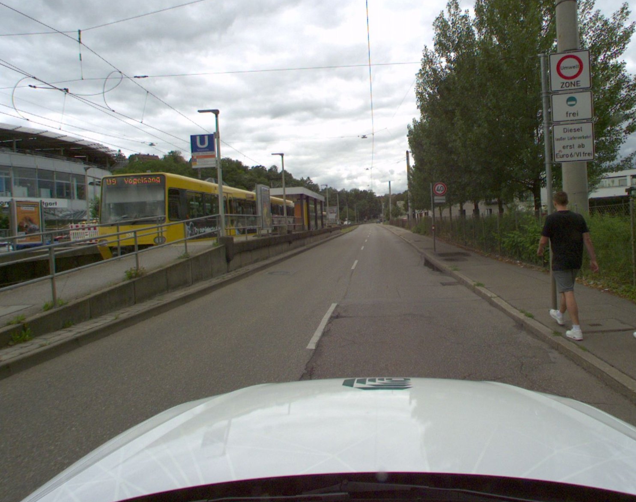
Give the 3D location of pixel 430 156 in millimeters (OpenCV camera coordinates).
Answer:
(5769, -4751, 20295)

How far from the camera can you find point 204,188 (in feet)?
58.8

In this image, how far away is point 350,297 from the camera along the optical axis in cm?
895

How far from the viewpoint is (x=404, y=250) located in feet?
72.3

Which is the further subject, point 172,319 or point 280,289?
point 280,289

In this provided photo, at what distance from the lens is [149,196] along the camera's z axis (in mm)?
15211

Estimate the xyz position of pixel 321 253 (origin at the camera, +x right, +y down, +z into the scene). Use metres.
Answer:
(0.31, 0.11, 21.47)

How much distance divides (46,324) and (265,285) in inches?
213

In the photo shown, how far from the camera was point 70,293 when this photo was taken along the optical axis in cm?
762

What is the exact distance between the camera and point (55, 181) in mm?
52042

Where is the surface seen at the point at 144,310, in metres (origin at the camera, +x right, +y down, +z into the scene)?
(-2.94, 0.99, 7.75)

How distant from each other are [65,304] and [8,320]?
722 millimetres

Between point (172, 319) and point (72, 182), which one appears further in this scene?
point (72, 182)

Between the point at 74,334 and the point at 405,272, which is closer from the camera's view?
the point at 74,334

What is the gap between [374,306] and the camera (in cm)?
785

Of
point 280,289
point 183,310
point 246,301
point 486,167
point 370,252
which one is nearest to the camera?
point 183,310

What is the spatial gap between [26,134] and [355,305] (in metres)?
53.8

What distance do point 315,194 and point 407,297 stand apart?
2267 cm

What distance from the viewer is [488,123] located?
13757 mm

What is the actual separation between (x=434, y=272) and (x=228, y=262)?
6.27m

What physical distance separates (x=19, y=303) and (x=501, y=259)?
12678mm

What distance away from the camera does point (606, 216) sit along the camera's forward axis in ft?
25.6

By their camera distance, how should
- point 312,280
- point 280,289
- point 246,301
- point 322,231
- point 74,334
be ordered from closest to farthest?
point 74,334 < point 246,301 < point 280,289 < point 312,280 < point 322,231
